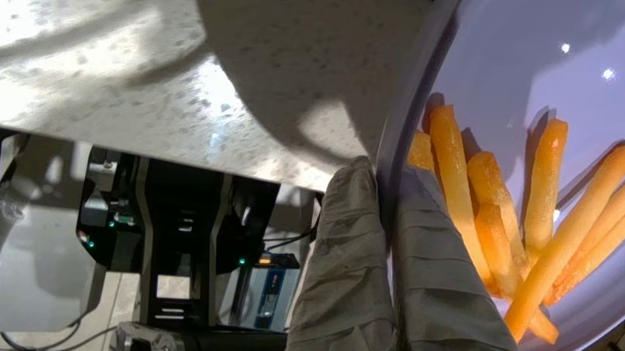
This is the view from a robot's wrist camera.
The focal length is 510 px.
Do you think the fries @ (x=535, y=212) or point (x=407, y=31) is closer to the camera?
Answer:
The fries @ (x=535, y=212).
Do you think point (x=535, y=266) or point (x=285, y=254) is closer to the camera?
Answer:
Point (x=535, y=266).
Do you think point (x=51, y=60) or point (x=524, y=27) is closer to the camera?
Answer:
Point (x=524, y=27).
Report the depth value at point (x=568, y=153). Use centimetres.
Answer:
17.2 cm.
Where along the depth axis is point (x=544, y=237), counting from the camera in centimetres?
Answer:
16.8 cm.
